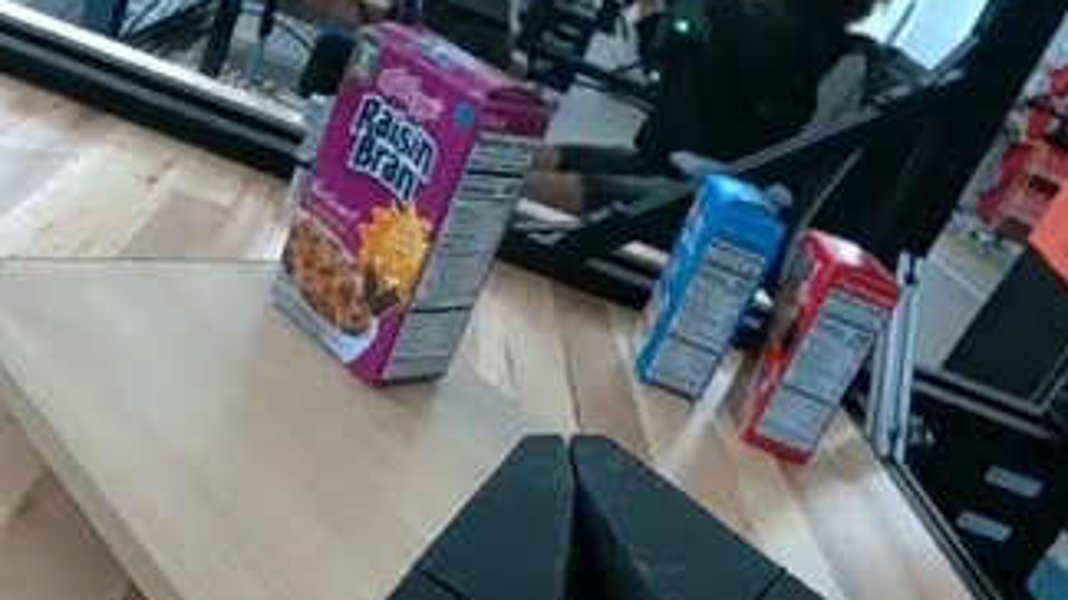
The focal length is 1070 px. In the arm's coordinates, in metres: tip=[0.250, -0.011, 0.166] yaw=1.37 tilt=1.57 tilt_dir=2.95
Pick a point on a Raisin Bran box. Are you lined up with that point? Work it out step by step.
Raisin Bran box: at (433, 130)
Going straight down, the gripper lands: below the picture
Error right in the picture ≈ -0.022 m
Error up in the picture ≈ 0.303 m
Picture right, in the arm's axes = (cos(yaw), sin(yaw)) = (cos(1.37), sin(1.37)) = (0.199, 0.980)
Picture up, in the arm's axes = (-sin(yaw), cos(yaw)) = (-0.980, 0.199)
Move = error right × picture right + error up × picture up = -0.022 × (0.199, 0.980) + 0.303 × (-0.980, 0.199) = (-0.301, 0.039) m
Target = tip + move = (0.250, -0.011) + (-0.301, 0.039) = (-0.051, 0.028) m
Length of the move = √((-0.301)² + 0.039²) = 0.304 m
Lined up (within 0.02 m)? 0.304 ≥ 0.02, so no
